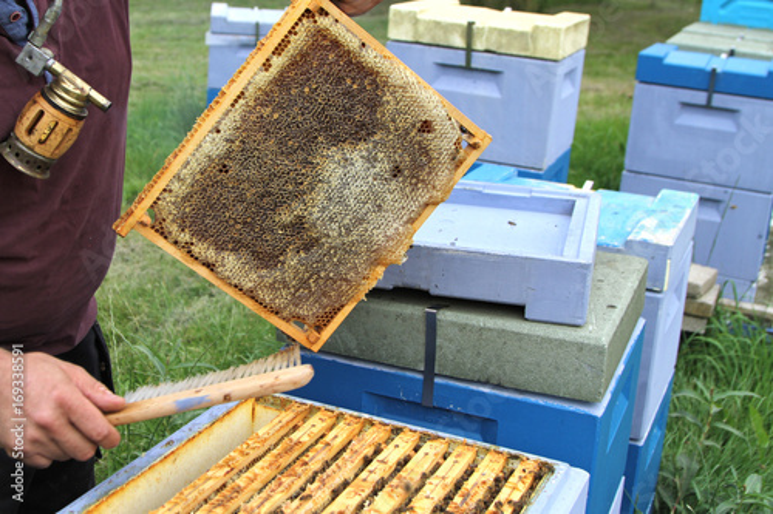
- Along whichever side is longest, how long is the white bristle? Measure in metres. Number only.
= 0.22
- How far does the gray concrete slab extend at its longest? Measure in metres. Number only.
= 0.41
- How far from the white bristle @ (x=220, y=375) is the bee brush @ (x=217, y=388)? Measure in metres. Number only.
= 0.09
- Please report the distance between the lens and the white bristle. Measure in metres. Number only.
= 1.50
